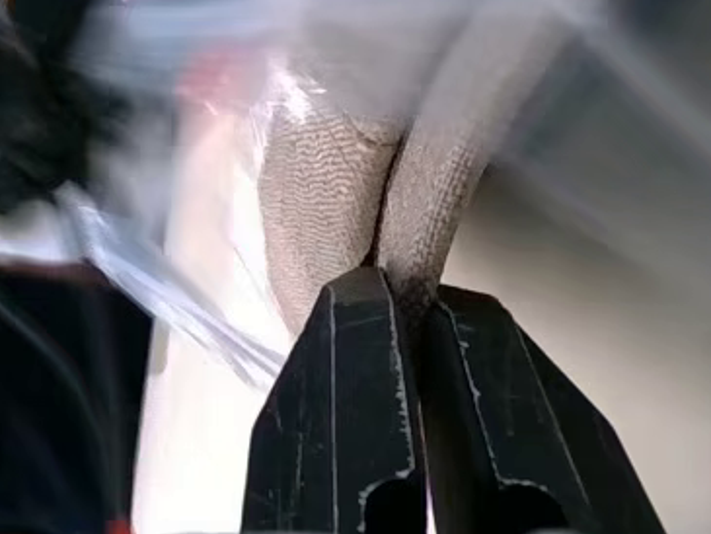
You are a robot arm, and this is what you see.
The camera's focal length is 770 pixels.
| the surface at (515, 453) range from camera | 6.5 centimetres |
| the surface at (53, 234) distance from lens | 22.2 centimetres |
| the surface at (398, 365) compared to the surface at (304, 176), nearer | The surface at (398, 365) |
| Distance (the surface at (398, 365), the surface at (505, 447)) | 1.3 centimetres |
| the surface at (417, 137) camera range | 9.2 centimetres |
| estimated depth of the surface at (505, 447) | 6.5 centimetres |
| distance camera to the surface at (374, 361) | 7.2 centimetres |
